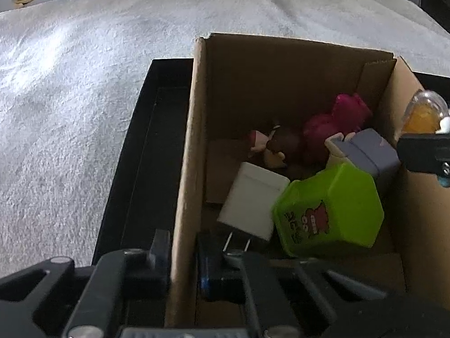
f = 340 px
If a spotlight crossed the photo starting at the right edge, would it light the pink toy before or after lighting the centre? -> before
Hit the pink toy sideways toward the farthest side edge of the frame. Which way is that, left or right? -> left
Does nudging the white plug charger on its left side, as the camera sees it, move it farther or closer, relative to the grey block at 368,154? -> closer
In top-left-origin pixel coordinates, is the y of the pink toy minus the y of the white plug charger negative or positive? -> negative
In standard image pixel coordinates, would the check x(the grey block at 368,154) < x(the white plug charger) pass? -> no
